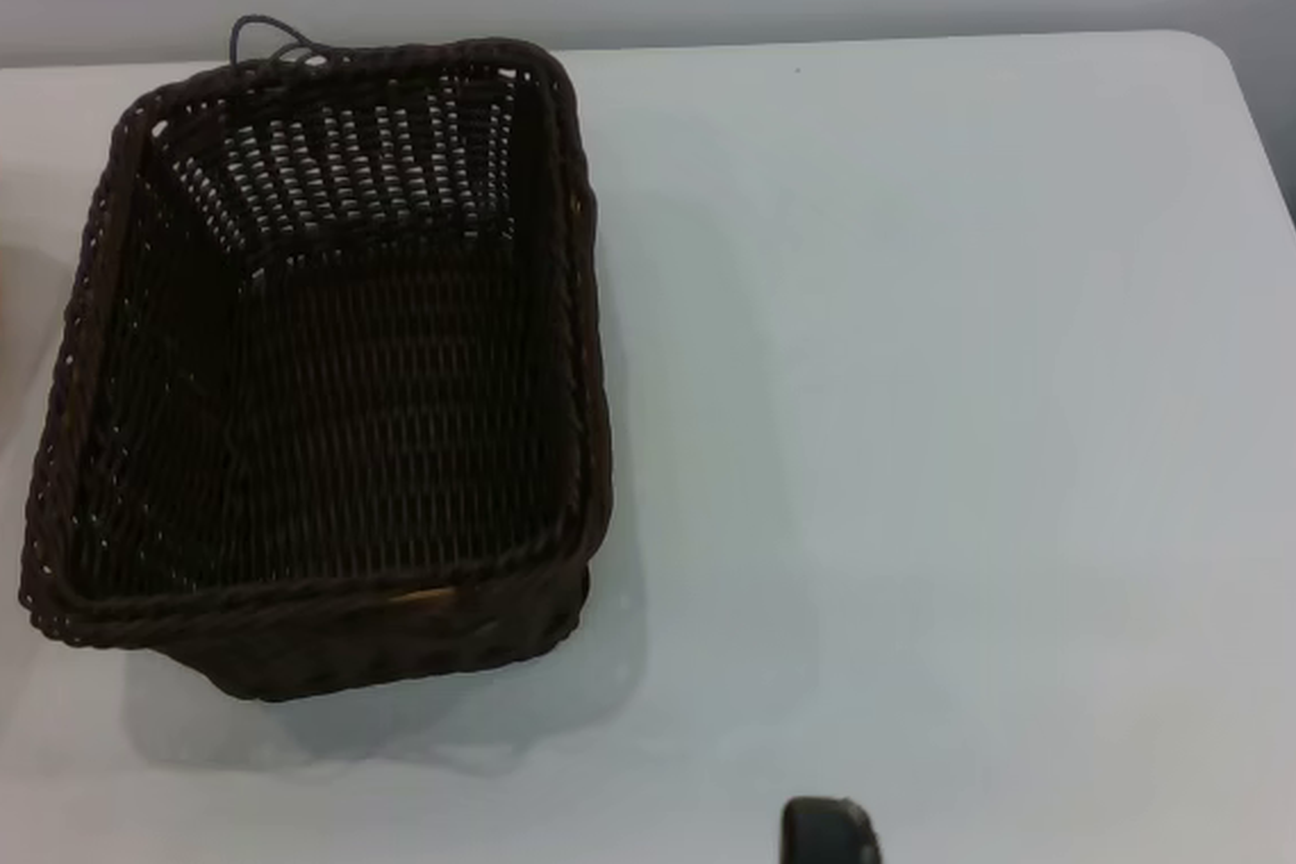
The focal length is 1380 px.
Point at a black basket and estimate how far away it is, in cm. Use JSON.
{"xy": [328, 355], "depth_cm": 62.0}
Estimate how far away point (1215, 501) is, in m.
0.565
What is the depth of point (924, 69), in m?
0.718
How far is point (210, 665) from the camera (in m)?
0.484
